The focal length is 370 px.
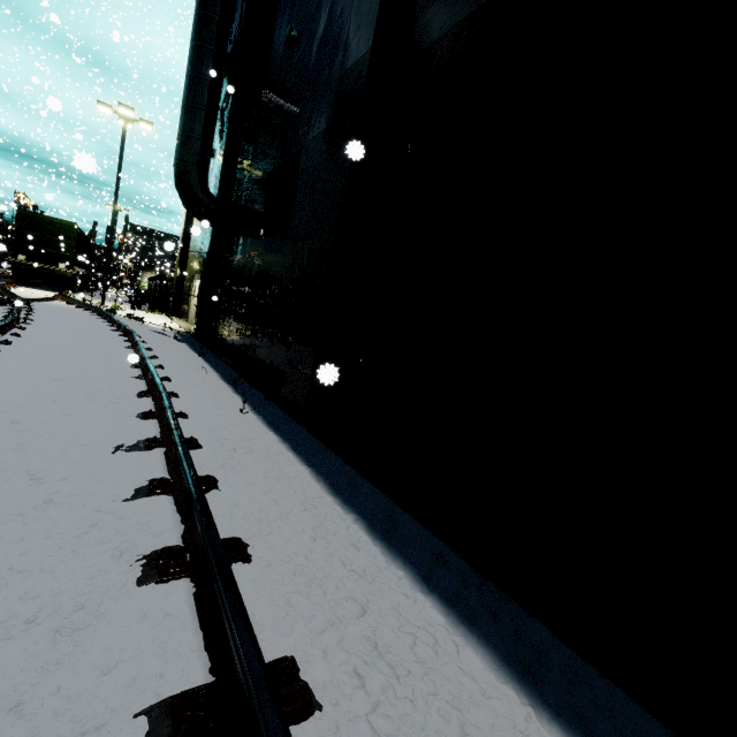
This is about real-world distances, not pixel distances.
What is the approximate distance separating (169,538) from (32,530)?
68 centimetres

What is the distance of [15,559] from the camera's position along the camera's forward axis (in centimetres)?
175

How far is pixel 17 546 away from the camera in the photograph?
1840 mm

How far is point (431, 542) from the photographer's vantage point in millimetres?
2832

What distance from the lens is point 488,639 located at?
1.98m

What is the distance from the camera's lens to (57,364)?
5.39 metres

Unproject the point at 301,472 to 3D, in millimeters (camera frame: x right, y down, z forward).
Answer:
(-647, 1001, 3541)

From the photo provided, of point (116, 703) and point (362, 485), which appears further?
point (362, 485)

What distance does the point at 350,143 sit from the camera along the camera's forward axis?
2.62 m

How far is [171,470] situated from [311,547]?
4.36 ft

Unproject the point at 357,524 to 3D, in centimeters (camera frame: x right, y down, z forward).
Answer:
(-9, 121, 287)

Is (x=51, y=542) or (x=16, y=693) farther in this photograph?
(x=51, y=542)

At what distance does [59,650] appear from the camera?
1.37 metres

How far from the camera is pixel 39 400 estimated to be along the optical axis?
3.86 metres

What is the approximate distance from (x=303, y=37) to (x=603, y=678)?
11.7m

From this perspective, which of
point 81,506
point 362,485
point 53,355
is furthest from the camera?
point 53,355

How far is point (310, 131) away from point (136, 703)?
868 centimetres

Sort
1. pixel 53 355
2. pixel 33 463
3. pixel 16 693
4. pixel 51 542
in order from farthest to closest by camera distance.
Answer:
pixel 53 355 > pixel 33 463 > pixel 51 542 > pixel 16 693

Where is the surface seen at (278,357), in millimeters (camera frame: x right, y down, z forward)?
(-1880, -228, 7664)

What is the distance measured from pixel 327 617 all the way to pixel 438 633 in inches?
24.4

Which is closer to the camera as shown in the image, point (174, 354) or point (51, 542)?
point (51, 542)

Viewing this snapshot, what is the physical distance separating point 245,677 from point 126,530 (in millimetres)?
1318

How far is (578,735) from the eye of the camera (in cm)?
155
